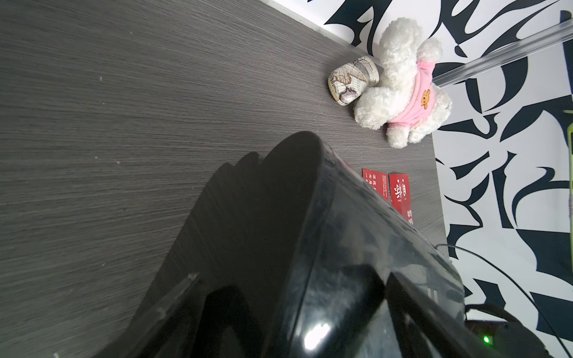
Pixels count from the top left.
fingertips to the white plush toy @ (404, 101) along approach axis:
37.4 cm
Own-frame vertical TCP shift toward the white plush toy:
up
left/right shift for the white plush toy:
right: 23.6 cm
